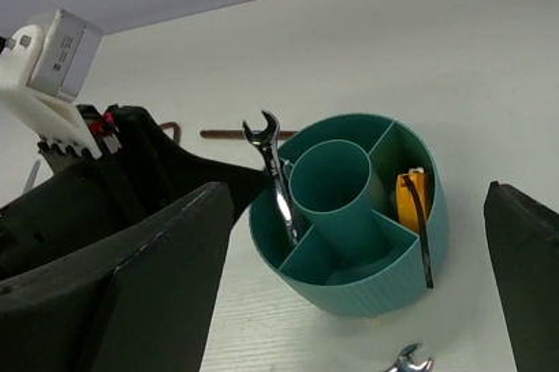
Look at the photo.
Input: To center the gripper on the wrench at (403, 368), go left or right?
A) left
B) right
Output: B
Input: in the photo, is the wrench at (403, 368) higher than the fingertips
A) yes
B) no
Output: B
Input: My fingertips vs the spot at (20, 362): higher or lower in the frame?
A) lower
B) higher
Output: B
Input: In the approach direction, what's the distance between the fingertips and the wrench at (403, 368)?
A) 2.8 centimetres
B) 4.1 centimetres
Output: B
